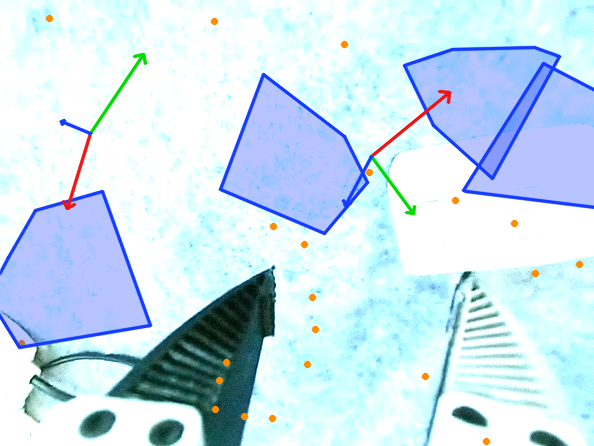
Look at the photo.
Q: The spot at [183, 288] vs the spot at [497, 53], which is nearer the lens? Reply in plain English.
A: The spot at [497, 53] is closer to the camera.
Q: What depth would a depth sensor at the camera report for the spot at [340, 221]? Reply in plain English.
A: About 14.0cm from the camera.
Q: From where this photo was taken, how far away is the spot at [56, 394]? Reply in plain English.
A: 21.7cm, roughly.
